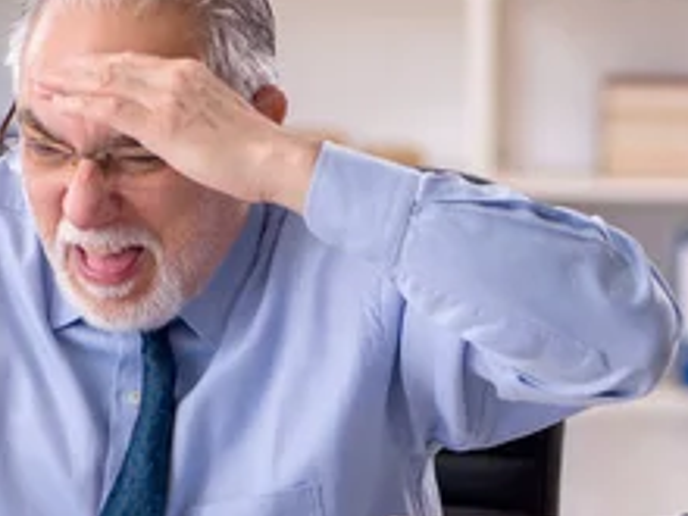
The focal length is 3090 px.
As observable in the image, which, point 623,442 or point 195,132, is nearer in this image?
point 195,132

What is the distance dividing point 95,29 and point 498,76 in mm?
4698

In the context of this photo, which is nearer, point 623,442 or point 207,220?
point 207,220

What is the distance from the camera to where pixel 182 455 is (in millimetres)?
2266

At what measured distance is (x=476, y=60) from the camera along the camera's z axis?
21.8ft

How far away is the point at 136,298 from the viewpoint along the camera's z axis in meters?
2.24

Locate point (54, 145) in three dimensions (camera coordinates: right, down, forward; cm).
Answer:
(-20, -8, 219)

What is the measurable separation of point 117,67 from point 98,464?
0.34 meters

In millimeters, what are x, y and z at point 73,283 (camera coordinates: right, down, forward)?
(-197, 18, 2253)

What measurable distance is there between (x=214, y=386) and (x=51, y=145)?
8.8 inches

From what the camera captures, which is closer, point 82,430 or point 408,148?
point 82,430

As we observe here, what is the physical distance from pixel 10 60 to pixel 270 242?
0.24 meters

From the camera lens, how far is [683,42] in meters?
6.86

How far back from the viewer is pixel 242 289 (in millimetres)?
2323

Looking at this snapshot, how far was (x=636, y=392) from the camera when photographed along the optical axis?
2184mm

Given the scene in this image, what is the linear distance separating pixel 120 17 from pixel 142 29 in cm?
2

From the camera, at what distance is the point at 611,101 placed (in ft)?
21.8

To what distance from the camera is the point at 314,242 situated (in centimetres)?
232

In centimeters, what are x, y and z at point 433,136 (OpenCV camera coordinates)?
(20, -27, 692)

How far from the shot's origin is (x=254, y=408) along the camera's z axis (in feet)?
7.51

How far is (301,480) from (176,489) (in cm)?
9
